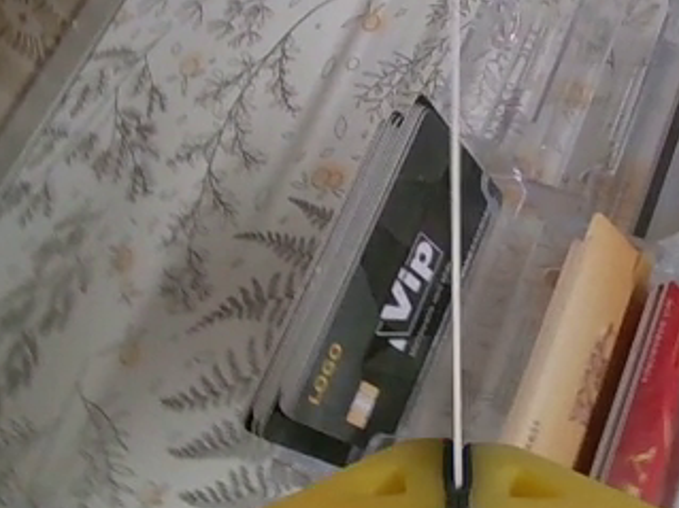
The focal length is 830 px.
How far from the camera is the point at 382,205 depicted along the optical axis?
0.209 metres

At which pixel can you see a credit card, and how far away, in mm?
(405, 279), 223 mm

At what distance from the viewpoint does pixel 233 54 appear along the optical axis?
1.289 ft

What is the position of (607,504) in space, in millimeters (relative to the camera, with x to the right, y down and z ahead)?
(24, 23, 75)

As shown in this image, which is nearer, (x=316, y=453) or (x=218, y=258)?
(x=316, y=453)

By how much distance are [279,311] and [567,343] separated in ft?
0.448

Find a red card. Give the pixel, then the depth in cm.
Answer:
[667,385], 25.3 cm

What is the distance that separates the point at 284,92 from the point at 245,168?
40 millimetres

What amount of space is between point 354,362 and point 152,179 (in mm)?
200

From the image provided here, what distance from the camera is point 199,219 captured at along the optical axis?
36.8 centimetres

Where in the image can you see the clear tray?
(605, 24)

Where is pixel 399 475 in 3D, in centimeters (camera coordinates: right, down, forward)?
(0.6, 2.2, 8.4)

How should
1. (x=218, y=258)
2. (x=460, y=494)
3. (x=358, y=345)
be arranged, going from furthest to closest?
1. (x=218, y=258)
2. (x=358, y=345)
3. (x=460, y=494)

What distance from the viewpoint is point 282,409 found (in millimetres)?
203

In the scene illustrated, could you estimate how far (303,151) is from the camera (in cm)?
36.3

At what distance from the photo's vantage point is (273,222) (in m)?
0.356

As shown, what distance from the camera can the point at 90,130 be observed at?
40.3 cm

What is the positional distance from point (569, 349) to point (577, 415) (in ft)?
0.069

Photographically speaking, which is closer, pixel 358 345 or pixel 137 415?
pixel 358 345

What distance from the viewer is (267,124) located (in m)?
0.374
